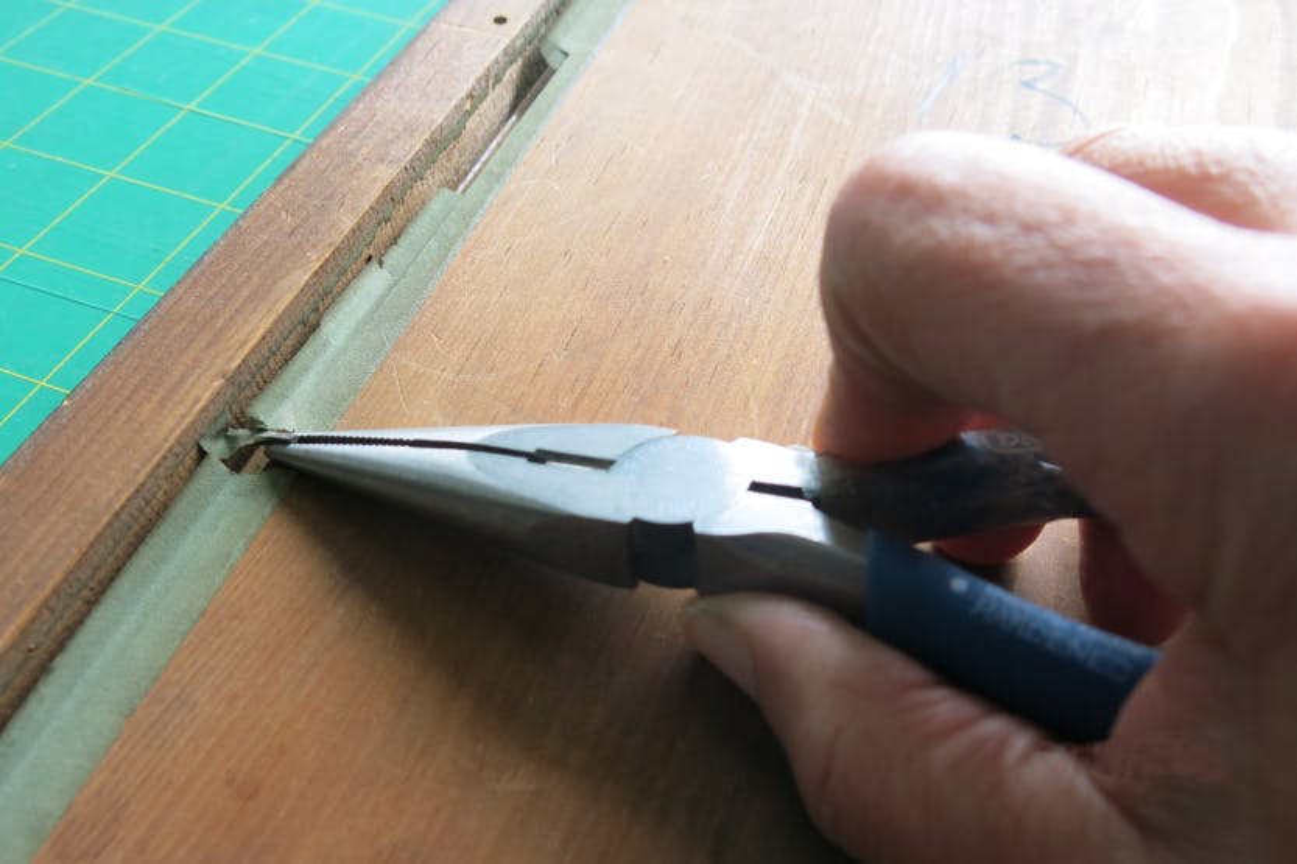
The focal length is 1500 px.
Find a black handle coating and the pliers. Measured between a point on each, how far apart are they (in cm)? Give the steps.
Black handle coating: pixel (950, 489), depth: about 17.7 cm
Pliers: pixel (766, 536), depth: about 17.7 cm
Offset in the image plane: about 2.2 cm
Depth offset = 17.7 - 17.7 = 0.0 cm
Distance = sqrt(offset in the image plane^2 + depth offset^2) = sqrt(2.2^2 + 0.0^2) = 2.2 cm
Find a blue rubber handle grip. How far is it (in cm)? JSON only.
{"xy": [1000, 643], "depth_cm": 16.5}
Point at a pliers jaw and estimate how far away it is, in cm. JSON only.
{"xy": [601, 500], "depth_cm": 18.3}
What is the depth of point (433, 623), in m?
0.190
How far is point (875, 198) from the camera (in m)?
0.158
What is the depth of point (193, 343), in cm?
21.2
